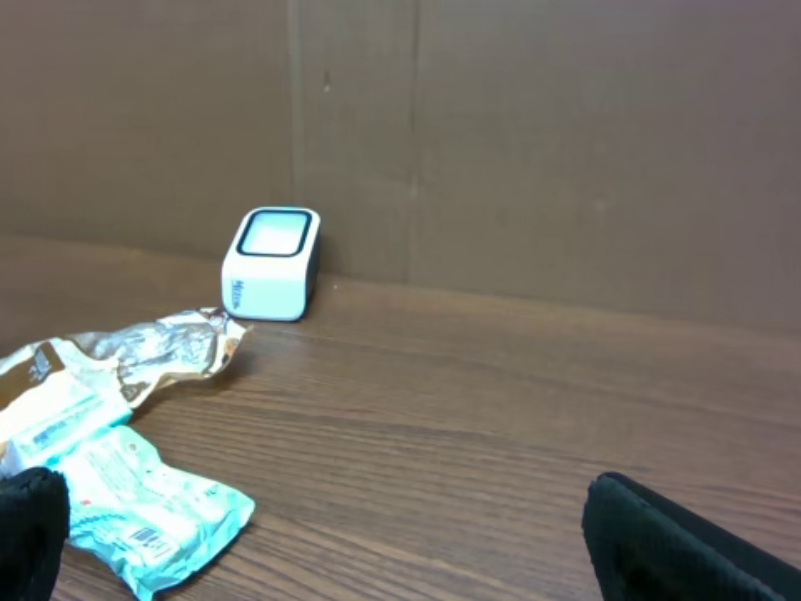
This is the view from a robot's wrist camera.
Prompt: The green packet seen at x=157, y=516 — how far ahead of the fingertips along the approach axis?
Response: 5.8 inches

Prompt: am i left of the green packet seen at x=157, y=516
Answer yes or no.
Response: No

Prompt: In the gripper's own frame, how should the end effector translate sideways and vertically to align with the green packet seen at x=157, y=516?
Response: Left: 3.7 inches / down: 6.3 inches

